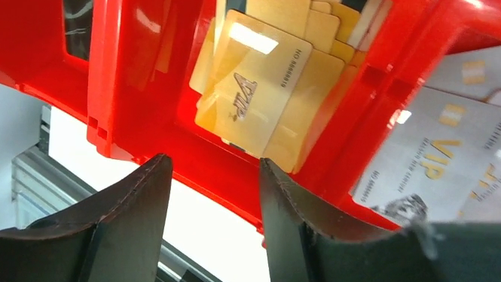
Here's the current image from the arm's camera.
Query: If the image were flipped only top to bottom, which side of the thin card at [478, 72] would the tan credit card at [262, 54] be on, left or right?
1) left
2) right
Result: 1) left
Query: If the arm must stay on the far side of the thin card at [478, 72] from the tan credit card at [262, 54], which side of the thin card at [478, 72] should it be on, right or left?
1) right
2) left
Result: 1) right
